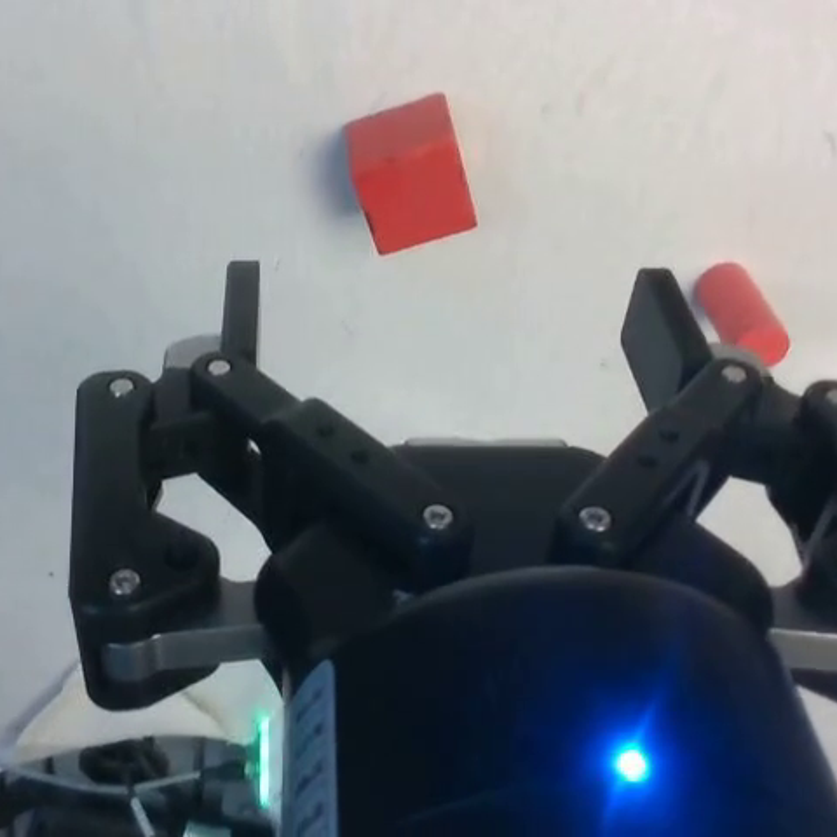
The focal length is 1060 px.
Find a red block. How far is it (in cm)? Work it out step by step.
Location: (405, 156)
Endpoints: (390, 111), (429, 239)
Apparent span = sqrt((429 - 390)^2 + (239 - 111)^2) = 134 px
True span ≈ 6.4 cm
Distance from the camera = focal length * true span / apparent span = 1060 * 6.4 / 134 = 50.6 cm
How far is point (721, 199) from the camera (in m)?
0.547
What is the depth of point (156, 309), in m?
0.584
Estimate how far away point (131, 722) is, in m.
0.790
